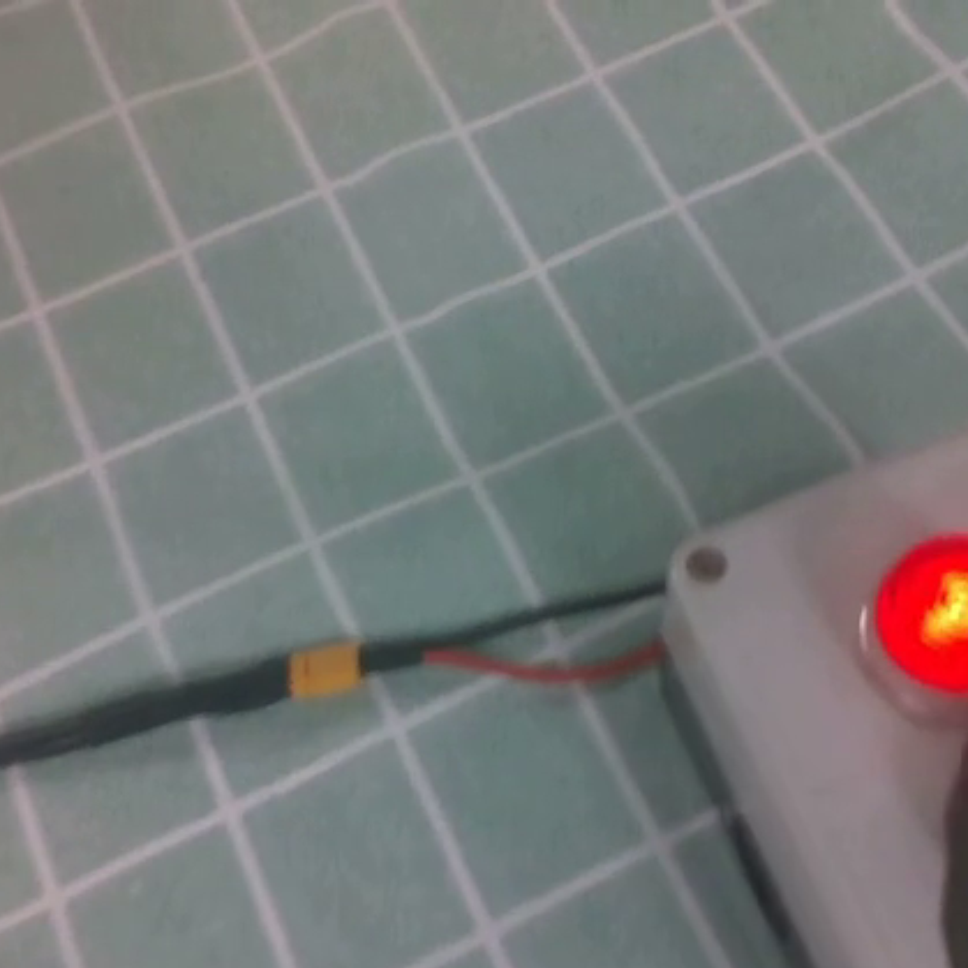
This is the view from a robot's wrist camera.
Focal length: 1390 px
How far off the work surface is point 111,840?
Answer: 0 millimetres.
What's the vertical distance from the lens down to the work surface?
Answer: 293 millimetres.
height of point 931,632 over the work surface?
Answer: 80 millimetres.
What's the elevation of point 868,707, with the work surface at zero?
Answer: 64 millimetres.
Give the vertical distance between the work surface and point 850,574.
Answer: 65 millimetres.
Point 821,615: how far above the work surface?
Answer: 64 millimetres.
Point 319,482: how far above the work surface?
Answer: 0 millimetres.
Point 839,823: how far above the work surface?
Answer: 62 millimetres.
